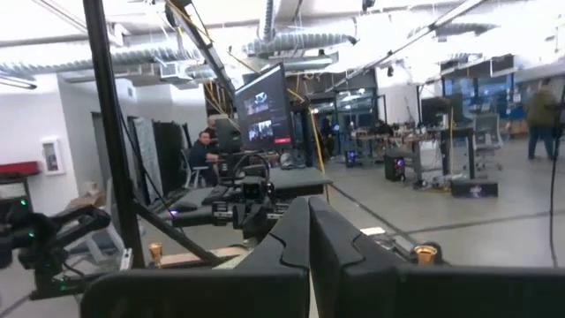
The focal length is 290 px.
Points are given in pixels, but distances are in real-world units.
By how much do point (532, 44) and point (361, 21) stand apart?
9.547 feet

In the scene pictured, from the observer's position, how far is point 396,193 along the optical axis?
4.368 m

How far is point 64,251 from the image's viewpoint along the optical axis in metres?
0.806

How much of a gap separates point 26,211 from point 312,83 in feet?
18.928

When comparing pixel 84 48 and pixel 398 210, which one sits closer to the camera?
pixel 398 210

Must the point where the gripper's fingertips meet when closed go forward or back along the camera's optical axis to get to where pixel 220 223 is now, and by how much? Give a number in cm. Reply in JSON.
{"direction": "forward", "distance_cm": 56.0}

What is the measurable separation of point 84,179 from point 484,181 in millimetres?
6214

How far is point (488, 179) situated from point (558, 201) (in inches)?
37.49

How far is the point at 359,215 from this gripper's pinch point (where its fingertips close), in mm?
3668

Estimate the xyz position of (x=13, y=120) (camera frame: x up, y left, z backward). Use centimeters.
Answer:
(65.8, 421.2, -447.8)

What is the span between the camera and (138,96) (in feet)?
17.660

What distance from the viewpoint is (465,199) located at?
3773 millimetres

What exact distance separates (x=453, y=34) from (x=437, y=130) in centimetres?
197.2

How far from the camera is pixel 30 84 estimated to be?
4.487 meters

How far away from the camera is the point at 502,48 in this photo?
5012mm

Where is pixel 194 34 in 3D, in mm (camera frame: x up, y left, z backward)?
(1242, 835, -2765)

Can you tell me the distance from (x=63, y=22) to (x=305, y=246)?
5.254 metres

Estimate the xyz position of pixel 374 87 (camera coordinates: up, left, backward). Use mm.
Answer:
(1536, -1918, -5842)

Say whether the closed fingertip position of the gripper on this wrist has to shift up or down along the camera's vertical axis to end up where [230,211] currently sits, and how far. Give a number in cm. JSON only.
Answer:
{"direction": "down", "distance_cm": 9.4}

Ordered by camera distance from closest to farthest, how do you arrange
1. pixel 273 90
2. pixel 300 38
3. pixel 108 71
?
1. pixel 108 71
2. pixel 273 90
3. pixel 300 38

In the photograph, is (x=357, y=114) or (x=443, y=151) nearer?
(x=443, y=151)

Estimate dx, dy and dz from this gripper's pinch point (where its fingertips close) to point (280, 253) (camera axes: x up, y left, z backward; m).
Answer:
(-0.002, 0.011, 0.045)

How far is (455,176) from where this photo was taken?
4290 millimetres

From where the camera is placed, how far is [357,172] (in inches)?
238.11

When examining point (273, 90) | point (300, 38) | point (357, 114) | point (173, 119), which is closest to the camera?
point (273, 90)

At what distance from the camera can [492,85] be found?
16.950 ft
